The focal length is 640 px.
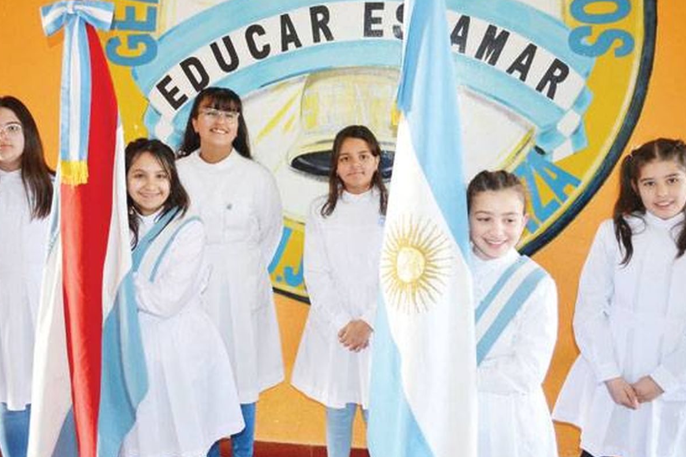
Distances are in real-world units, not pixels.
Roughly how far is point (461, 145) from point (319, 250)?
0.91m

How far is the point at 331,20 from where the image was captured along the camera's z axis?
260 centimetres

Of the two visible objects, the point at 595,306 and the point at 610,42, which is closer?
the point at 595,306

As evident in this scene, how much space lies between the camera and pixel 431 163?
1.51m

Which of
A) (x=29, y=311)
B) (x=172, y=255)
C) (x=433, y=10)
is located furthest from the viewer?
(x=29, y=311)

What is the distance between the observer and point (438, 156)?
1503mm

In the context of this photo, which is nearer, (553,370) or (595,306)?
(595,306)

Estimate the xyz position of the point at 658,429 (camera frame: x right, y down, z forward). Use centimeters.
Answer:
(96, 61, 198)

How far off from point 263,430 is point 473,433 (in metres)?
1.60

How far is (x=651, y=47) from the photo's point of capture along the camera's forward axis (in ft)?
8.10

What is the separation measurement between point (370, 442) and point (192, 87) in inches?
67.3

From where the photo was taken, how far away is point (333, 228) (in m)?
2.28

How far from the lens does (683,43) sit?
2469 mm

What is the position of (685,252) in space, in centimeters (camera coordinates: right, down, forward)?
(102, 7, 195)

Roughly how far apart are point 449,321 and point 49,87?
7.29 feet

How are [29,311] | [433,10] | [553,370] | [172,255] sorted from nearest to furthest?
[433,10]
[172,255]
[29,311]
[553,370]

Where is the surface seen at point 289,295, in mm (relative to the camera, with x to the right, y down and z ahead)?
(-234, 293, 2798)

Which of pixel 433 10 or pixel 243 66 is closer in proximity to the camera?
pixel 433 10

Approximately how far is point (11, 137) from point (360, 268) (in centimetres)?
134

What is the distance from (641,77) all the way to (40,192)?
2.29 meters

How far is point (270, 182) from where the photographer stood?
2.48 meters

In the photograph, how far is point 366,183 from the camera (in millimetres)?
2263

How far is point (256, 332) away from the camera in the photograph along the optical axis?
2445 millimetres
